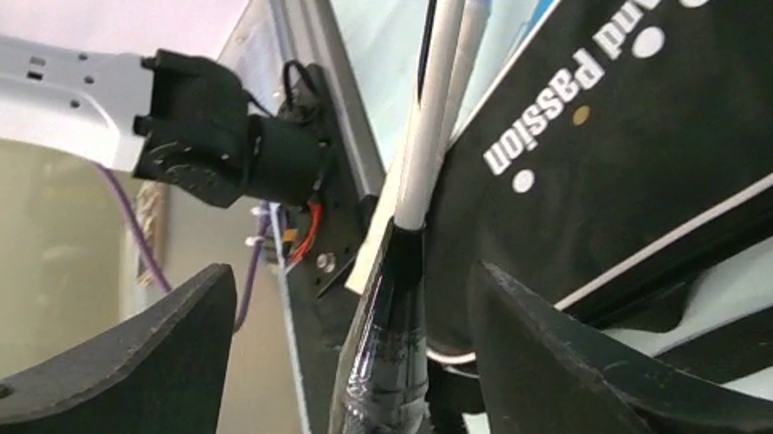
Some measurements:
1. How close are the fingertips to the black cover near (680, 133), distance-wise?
146 millimeters
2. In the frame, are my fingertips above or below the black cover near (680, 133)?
below
